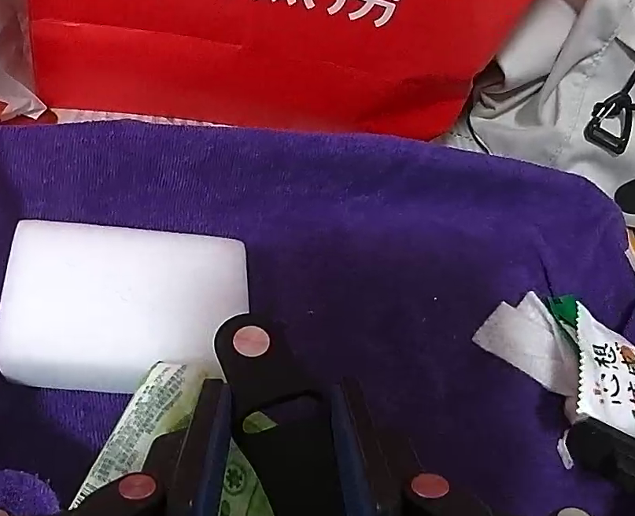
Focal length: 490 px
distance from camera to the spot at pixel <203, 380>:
11.6 cm.
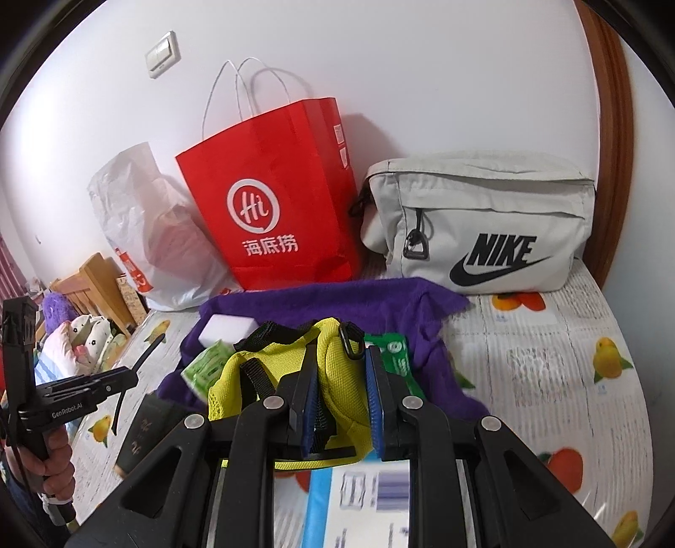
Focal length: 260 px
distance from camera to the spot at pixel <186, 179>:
32.5 cm.
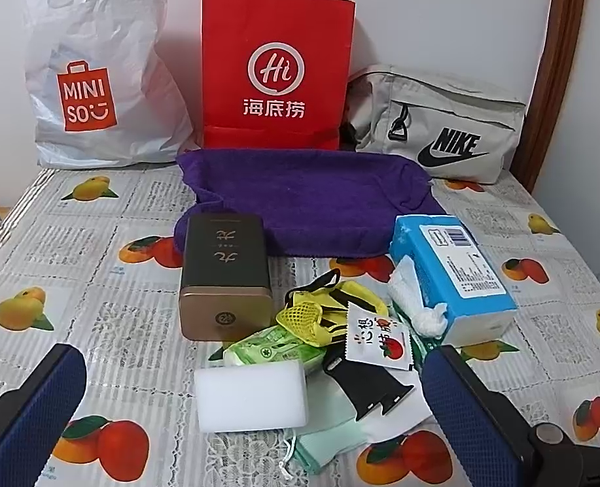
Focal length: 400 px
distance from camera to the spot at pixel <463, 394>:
8.9 cm.
